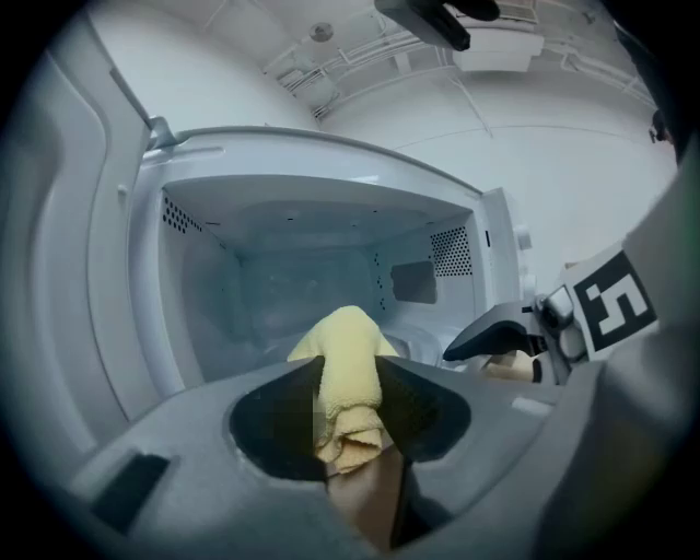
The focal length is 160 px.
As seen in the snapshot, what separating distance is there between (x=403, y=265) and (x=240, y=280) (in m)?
0.298

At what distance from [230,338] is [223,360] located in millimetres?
54

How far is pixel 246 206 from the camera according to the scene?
0.105 m

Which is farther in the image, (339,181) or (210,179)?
(339,181)

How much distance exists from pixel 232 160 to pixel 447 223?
24.3 centimetres

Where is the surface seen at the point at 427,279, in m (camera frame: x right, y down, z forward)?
(0.126, 0.004, 0.253)

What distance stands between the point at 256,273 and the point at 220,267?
0.384 ft

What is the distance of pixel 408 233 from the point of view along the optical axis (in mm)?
276

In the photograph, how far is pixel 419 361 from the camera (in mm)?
178

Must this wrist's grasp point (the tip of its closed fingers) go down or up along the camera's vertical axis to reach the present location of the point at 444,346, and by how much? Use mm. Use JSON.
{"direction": "down", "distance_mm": 44}

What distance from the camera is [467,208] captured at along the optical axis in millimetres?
162

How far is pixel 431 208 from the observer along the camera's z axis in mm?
160

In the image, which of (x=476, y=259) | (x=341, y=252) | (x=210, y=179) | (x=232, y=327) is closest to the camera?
(x=210, y=179)

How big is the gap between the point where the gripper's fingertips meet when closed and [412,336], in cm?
17.0

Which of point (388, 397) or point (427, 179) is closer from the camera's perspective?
point (388, 397)

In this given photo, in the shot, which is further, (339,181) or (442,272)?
(442,272)

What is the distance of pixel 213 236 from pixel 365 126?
6.502 feet

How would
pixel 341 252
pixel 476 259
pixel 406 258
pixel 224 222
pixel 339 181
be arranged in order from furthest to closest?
pixel 341 252 > pixel 406 258 > pixel 476 259 > pixel 224 222 > pixel 339 181

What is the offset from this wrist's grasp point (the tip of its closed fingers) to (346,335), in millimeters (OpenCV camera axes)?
(-10, -17, -11)

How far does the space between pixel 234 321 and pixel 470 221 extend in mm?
368

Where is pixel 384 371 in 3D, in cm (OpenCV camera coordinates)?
(1.9, 5.3, 8.3)

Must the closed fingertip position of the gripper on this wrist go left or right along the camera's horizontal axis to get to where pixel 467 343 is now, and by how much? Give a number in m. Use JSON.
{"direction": "right", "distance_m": 0.119}

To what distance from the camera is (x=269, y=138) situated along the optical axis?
0.241ft

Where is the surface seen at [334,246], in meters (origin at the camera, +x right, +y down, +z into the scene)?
(-0.033, -0.065, 0.349)

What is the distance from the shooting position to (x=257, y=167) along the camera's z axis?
7.2cm

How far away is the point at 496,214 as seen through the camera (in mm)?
172

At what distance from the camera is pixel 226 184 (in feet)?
0.237
